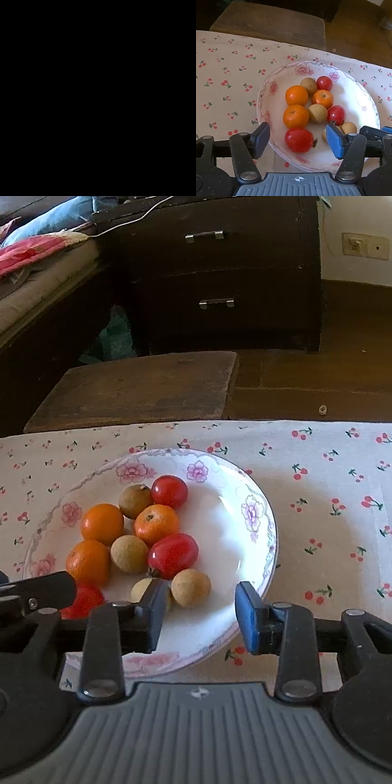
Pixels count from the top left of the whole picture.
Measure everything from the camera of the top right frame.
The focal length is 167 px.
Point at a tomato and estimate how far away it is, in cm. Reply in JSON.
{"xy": [299, 139], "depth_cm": 19.2}
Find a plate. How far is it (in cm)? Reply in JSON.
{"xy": [364, 98], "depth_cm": 26.6}
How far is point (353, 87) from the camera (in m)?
0.28
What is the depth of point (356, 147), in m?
0.08
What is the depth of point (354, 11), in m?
1.19
